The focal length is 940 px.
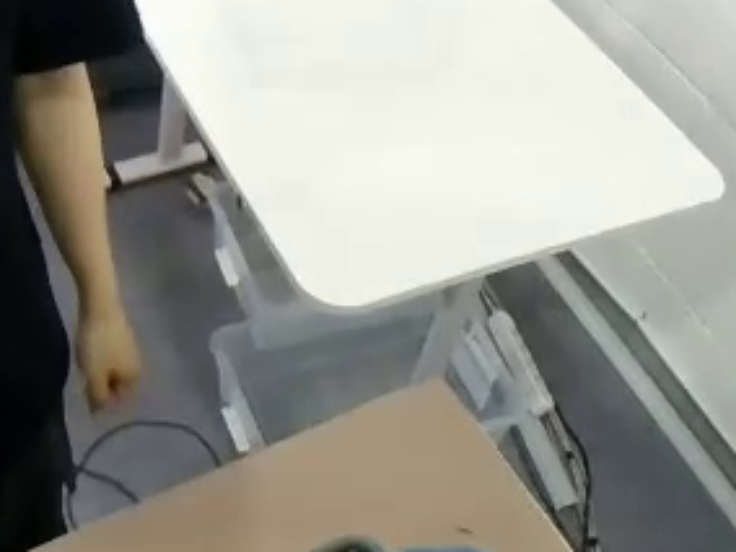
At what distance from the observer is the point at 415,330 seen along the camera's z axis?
6.290 feet

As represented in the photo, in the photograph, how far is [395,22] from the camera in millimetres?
1229

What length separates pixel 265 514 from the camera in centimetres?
72.9

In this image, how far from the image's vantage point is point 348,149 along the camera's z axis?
104.6 centimetres

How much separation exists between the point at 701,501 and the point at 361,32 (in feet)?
4.09

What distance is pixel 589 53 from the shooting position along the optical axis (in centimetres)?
127.7

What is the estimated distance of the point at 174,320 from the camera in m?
1.94

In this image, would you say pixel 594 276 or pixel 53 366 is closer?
pixel 53 366

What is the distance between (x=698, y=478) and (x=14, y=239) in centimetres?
160.7

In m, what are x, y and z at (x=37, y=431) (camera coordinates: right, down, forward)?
(-0.317, 0.138, 0.847)

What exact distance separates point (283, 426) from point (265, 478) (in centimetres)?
97.8

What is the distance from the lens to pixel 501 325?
2.02 m

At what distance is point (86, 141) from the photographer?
772 millimetres

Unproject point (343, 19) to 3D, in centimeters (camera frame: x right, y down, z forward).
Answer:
(-3.9, -34.0, 121.5)

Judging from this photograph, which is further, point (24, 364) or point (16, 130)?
point (24, 364)

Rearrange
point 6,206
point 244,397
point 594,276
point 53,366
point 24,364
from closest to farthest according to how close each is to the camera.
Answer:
point 6,206, point 24,364, point 53,366, point 244,397, point 594,276

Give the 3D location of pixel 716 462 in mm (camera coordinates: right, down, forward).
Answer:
(747, 394, 1888)

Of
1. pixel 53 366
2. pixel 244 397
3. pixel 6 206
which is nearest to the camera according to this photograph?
pixel 6 206

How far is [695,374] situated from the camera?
1.94 meters

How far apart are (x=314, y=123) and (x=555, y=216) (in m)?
0.29

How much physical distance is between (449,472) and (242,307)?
113.8 cm

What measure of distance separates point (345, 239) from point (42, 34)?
0.39m
